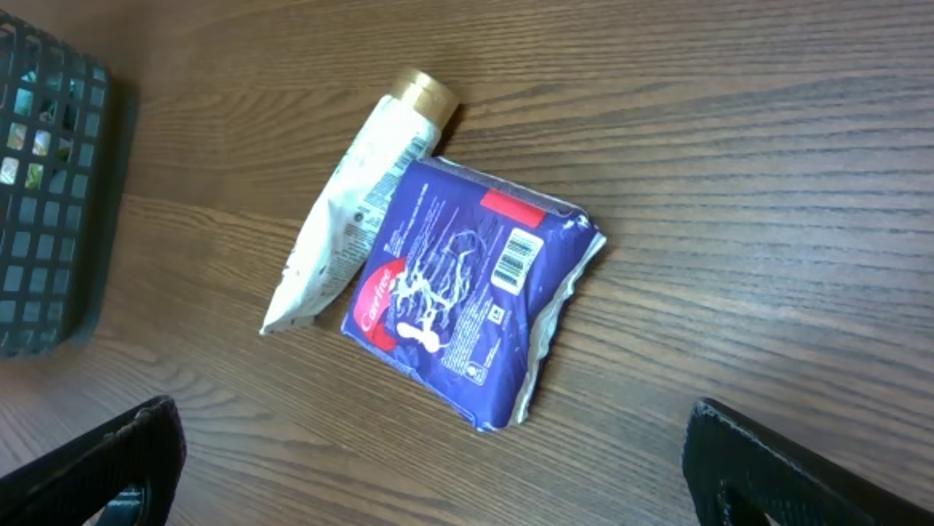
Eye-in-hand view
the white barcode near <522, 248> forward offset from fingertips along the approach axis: 18 cm
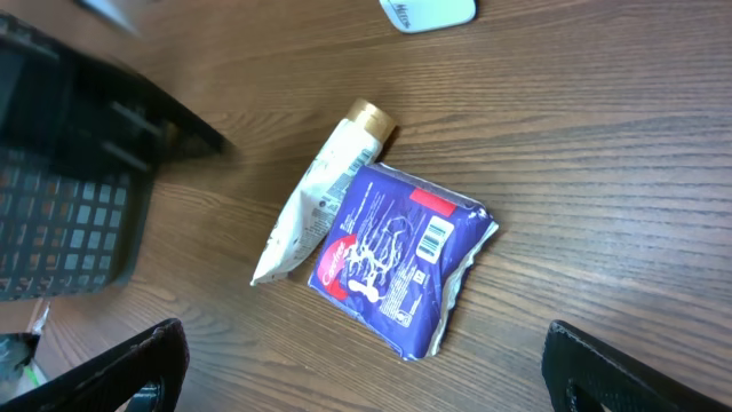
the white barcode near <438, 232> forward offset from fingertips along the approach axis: 18 cm
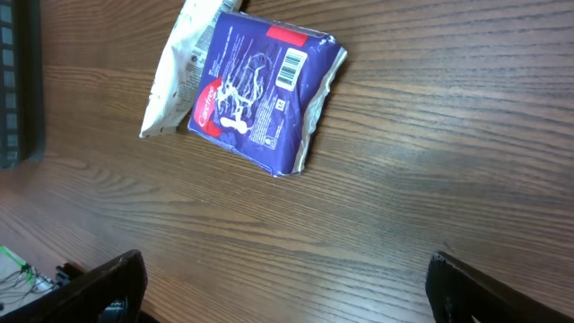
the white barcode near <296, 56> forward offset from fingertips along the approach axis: 18 cm
